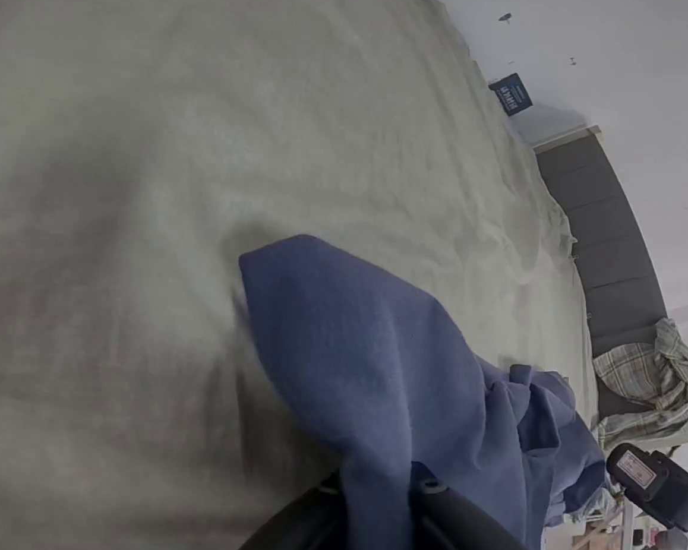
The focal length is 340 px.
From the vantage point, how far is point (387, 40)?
26.7cm

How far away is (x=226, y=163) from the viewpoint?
107 mm

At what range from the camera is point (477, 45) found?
898 mm

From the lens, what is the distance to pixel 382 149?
0.19 metres

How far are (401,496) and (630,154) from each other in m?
1.82

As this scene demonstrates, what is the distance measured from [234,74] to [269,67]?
0.02 meters

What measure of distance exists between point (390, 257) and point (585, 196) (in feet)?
3.93

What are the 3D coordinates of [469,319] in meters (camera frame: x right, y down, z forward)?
(0.088, 0.031, 0.226)

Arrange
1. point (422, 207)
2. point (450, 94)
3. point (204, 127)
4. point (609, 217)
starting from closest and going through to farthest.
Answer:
point (204, 127)
point (422, 207)
point (450, 94)
point (609, 217)

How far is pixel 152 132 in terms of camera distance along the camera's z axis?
88mm

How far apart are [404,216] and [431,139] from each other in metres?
0.12

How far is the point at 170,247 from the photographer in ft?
0.28

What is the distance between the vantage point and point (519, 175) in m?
0.52

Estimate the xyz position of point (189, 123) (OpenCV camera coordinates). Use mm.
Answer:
(-51, -51, 99)

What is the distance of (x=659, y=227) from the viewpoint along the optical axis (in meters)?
1.53

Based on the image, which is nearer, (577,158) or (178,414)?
(178,414)

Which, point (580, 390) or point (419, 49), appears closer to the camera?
point (419, 49)

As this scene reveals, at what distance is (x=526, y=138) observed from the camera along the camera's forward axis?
123.0 centimetres

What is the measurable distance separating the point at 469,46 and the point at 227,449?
4.038 ft

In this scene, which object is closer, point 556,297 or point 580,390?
point 556,297

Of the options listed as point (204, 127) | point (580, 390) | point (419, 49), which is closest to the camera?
point (204, 127)

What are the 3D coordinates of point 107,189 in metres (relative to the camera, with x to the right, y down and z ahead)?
(-0.062, -0.024, 0.075)

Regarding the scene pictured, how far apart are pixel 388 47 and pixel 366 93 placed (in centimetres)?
11.2
